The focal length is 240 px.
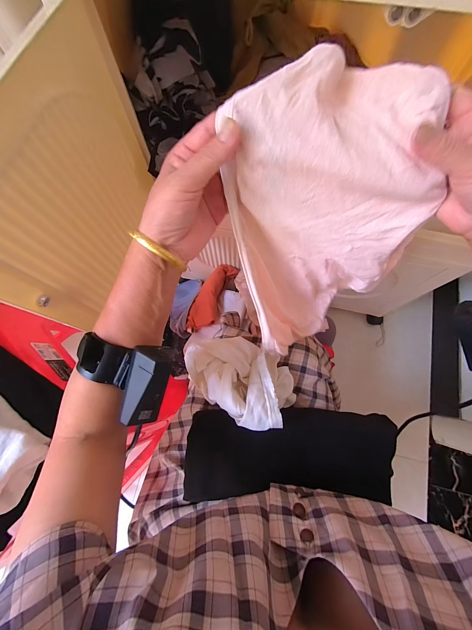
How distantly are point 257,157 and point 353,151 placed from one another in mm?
71

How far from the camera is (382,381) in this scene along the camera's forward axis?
740 mm

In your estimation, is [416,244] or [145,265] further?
[416,244]

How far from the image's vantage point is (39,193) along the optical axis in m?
0.22

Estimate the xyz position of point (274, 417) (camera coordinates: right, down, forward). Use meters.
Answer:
(0.046, 0.124, 0.293)

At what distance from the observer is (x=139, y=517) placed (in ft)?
1.16

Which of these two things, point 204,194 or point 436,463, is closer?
point 204,194

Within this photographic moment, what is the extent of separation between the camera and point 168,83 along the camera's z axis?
1.002ft

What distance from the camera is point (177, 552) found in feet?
0.57

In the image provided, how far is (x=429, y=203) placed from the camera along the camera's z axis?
0.22 m

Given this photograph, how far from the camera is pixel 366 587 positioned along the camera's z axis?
15.2cm

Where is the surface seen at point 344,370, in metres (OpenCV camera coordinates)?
(0.348, 0.177, 0.776)

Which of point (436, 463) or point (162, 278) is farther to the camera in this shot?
point (436, 463)

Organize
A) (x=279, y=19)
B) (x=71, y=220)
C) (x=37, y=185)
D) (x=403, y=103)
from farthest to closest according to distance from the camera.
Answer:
(x=279, y=19) > (x=71, y=220) > (x=37, y=185) > (x=403, y=103)

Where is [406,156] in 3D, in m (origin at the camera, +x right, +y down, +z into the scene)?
(0.132, -0.123, 0.187)

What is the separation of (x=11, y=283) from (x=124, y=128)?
0.749 ft

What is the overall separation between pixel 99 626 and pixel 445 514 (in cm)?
87.4

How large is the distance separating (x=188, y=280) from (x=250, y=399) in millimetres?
569

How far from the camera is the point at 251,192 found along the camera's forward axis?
0.22 meters

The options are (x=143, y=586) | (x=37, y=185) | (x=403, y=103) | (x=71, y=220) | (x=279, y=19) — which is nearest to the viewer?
(x=143, y=586)

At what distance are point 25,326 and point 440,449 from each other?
1007 mm

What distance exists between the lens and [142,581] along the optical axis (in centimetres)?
14.3

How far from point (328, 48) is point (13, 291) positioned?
1.038 ft
